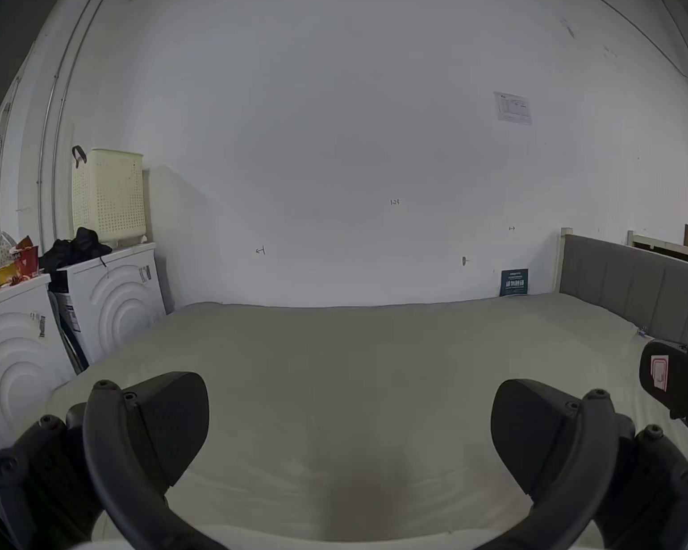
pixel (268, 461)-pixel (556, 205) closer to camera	Pixel (268, 461)
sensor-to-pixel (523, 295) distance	107.9 centimeters
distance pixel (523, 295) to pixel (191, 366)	145.4 centimeters
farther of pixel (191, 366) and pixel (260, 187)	Pixel (260, 187)
